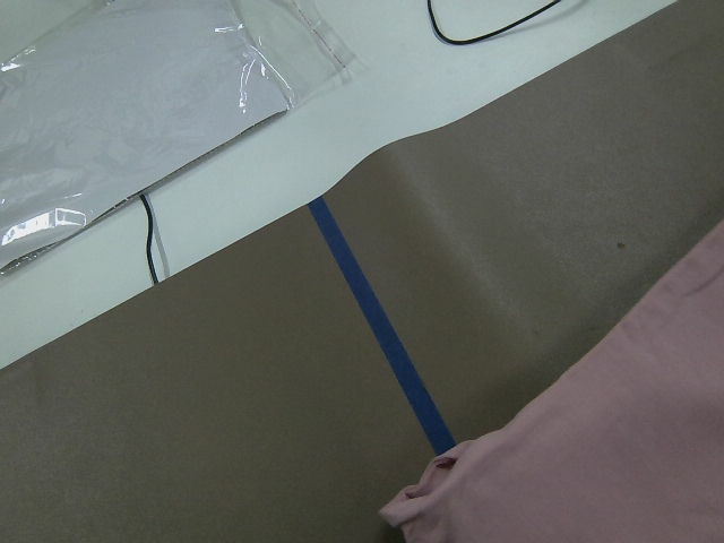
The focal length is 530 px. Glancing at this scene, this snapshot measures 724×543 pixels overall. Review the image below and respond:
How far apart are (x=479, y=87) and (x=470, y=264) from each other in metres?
0.251

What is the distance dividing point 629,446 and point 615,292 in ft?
0.228

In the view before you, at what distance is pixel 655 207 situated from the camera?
25.9cm

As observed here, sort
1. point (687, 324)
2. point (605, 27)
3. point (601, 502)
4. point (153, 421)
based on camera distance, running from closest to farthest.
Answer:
1. point (601, 502)
2. point (687, 324)
3. point (153, 421)
4. point (605, 27)

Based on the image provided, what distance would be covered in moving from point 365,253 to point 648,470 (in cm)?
16.4

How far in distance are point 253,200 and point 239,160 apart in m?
0.052

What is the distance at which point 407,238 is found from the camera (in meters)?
0.286

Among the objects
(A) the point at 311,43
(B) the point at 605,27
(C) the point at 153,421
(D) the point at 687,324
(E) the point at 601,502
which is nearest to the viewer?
(E) the point at 601,502

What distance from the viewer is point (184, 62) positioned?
0.557 m

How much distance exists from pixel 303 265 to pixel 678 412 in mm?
191

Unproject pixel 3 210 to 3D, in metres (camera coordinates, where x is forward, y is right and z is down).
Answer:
(0.526, -0.360, -0.064)

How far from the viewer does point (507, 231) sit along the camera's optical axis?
273mm

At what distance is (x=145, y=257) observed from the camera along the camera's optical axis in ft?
1.524

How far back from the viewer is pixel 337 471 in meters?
0.241

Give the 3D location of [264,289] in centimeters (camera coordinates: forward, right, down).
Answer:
(29.4, -5.5, 0.8)

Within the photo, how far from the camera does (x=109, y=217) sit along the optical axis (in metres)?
0.496

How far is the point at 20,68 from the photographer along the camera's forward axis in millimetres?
611

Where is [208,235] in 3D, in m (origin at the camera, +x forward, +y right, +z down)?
(0.458, -0.134, -0.034)

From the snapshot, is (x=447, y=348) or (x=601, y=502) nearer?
(x=601, y=502)

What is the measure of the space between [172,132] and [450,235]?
0.357 m

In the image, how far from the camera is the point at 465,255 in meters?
0.273

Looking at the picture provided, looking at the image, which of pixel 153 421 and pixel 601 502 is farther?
pixel 153 421
